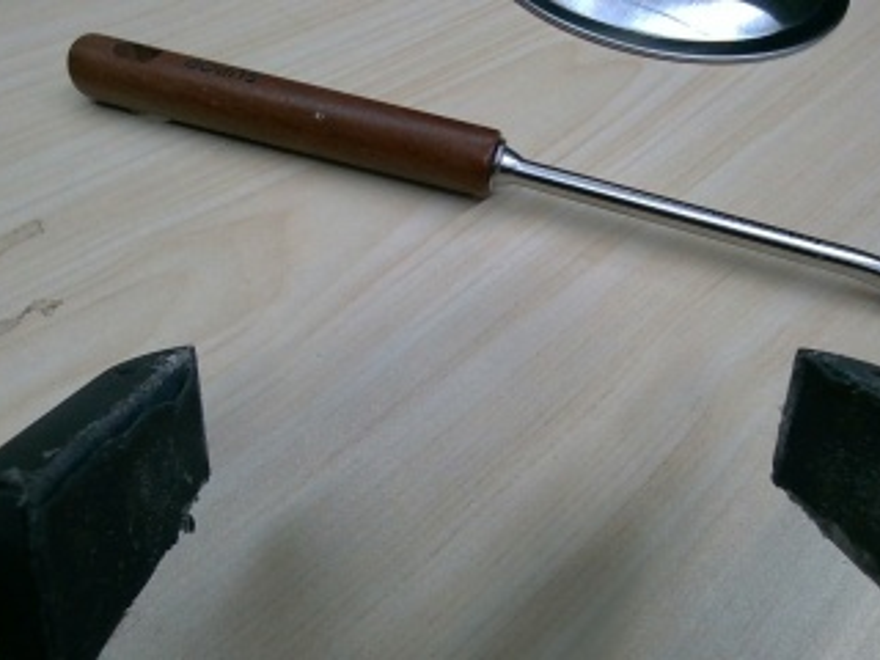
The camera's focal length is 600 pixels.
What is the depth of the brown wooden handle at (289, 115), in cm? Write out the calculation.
True size ≈ 12.3 cm
Edge pixels: (69, 63), (492, 164)
Size in the image = sqrt((492 - 69)^2 + (164 - 63)^2) = 435 px
Depth = focal length * true size / size in the image = 600 * 12.3 / 435 = 17.0 cm
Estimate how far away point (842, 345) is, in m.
0.146
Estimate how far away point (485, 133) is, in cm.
15.6
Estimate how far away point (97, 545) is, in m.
0.062
